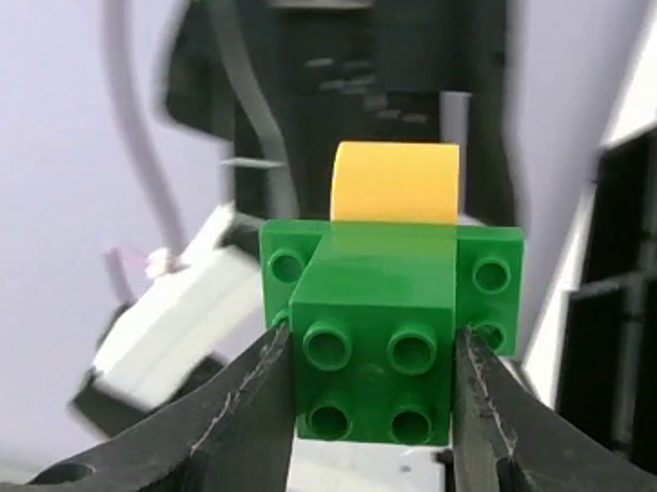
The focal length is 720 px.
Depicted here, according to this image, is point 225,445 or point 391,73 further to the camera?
point 391,73

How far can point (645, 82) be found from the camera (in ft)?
2.44

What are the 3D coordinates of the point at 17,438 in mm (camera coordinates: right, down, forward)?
(-402, 250, 963)

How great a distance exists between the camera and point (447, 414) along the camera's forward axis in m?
0.14

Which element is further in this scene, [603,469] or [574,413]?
[574,413]

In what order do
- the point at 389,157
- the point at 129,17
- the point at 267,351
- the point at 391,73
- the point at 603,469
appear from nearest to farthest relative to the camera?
the point at 603,469
the point at 267,351
the point at 389,157
the point at 391,73
the point at 129,17

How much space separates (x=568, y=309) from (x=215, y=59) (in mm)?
385

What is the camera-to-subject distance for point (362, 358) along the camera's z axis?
142mm

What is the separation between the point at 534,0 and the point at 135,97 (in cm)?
47.7

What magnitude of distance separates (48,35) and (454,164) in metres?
0.77

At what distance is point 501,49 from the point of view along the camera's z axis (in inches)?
10.79

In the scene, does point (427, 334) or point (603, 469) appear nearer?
point (603, 469)

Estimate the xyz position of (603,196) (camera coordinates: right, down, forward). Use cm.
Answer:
(24.7, -4.4, 61.7)

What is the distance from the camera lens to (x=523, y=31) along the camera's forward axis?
826mm

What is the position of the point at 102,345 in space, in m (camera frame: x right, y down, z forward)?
(-0.170, 0.076, 0.557)

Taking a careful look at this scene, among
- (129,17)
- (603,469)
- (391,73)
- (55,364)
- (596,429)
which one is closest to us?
(603,469)

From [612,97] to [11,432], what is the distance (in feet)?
2.87

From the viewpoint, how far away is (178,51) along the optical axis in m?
0.36

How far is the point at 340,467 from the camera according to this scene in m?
0.61

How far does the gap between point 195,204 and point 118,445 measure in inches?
31.27

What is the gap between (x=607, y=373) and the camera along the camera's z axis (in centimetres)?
58.6

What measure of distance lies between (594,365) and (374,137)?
38.6cm

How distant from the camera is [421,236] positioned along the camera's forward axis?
0.17m
